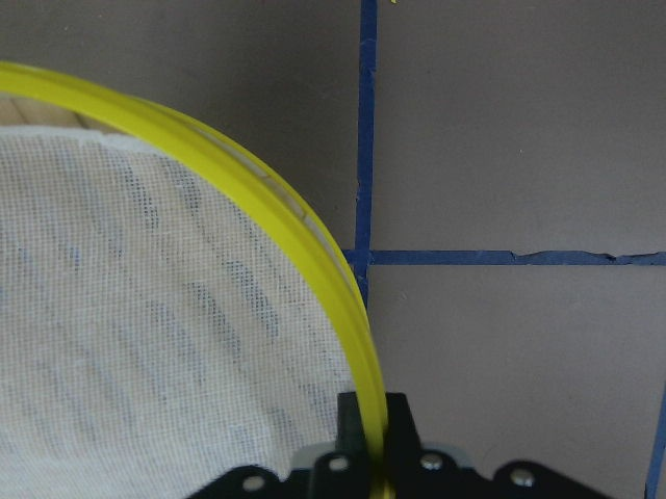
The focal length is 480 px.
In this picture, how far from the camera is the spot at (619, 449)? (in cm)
37 centimetres
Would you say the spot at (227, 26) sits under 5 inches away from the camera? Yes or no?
No
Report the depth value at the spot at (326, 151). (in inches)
12 inches
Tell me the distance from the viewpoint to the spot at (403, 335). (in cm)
34 centimetres
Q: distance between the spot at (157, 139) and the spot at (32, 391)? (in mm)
110 millimetres
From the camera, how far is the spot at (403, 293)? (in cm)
33 centimetres
